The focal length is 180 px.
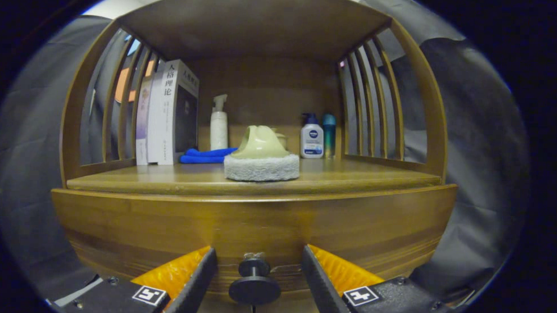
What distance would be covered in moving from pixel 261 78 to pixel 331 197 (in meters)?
0.466

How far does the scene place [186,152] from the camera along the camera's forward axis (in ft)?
1.140

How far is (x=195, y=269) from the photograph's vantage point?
0.090 m

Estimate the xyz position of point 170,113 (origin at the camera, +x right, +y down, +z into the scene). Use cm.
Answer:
(-21.0, -10.6, 31.0)

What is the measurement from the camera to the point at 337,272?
91 mm

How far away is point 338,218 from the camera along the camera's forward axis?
5.70 inches

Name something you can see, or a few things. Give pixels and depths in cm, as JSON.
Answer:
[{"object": "dark round knob", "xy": [254, 286], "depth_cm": 8.8}, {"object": "wooden countertop", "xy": [364, 180], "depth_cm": 16.8}, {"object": "white pump bottle", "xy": [218, 123], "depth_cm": 43.5}, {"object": "blue cloth", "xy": [204, 156], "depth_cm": 34.3}]

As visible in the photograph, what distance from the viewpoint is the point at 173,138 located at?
32.1 cm

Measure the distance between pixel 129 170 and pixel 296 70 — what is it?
52.4 cm

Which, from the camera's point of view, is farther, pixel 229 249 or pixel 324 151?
pixel 324 151

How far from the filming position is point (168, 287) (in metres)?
0.061

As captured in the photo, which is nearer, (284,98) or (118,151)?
(118,151)

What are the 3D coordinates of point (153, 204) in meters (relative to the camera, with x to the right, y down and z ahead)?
(-0.106, 0.044, 0.123)

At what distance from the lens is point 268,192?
0.491 ft

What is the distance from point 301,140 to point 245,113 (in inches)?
6.90

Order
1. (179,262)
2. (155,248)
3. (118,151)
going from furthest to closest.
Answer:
(118,151) → (155,248) → (179,262)

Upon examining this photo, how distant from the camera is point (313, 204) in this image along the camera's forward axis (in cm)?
14.2

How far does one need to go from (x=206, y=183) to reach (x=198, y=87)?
1.425ft
